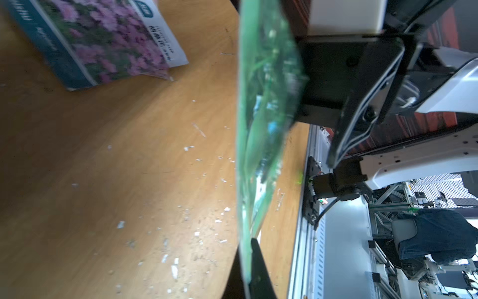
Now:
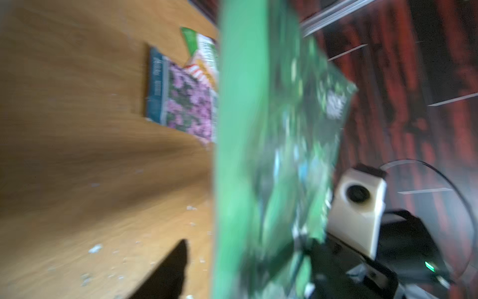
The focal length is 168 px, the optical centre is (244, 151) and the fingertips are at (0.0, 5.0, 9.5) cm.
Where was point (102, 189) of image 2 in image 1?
[85, 183]
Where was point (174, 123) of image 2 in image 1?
[107, 74]
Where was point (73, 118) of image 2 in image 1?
out of view
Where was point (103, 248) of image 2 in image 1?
[126, 221]
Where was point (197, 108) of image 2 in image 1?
[123, 35]
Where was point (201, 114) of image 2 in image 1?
[133, 39]
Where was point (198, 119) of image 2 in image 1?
[135, 50]
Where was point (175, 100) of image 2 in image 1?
[85, 42]
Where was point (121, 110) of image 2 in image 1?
[32, 96]
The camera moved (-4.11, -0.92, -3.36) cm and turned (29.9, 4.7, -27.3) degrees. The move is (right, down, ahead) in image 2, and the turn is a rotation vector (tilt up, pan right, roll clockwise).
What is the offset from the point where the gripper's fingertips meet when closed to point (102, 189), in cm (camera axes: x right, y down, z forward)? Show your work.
In image 1: (85, 183)
Lens distortion: small
Corrected for the turn = (85, 183) rotated by (-29.9, -4.7, 27.3) degrees = (14, 187)
Parallax in x = 14 - 102 = -88 px
Pixels from centre = 14 - 244 = -230 px
Depth = (focal length × move right - pixels from centre × move ahead) / parallax = (168 × (-4.11) - (-230) × (-3.36)) / (-88) = (-690.48 - 772.8) / (-88) = -1463.28 / (-88) = 16.6 cm
Right of the camera ≈ -14.1 cm
Down from the camera ≈ 3.5 cm
Offset = (right, down, depth) - fingertips = (-14.1, 3.5, 16.6) - (0.0, 5.0, 9.5) = (-14.1, -1.5, 7.1) cm
Would closing now pinch that exact spot? no
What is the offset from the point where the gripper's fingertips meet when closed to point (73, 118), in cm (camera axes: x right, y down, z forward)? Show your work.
In image 1: out of view, so can't triangulate
Estimated depth ≈ 16.4 cm
Right of the camera ≈ -16.9 cm
Down from the camera ≈ -3.0 cm
Offset = (right, down, depth) - fingertips = (-16.9, -3.0, 16.4) - (0.0, 5.0, 9.5) = (-16.9, -8.0, 6.9) cm
Would closing now pinch that exact spot? no
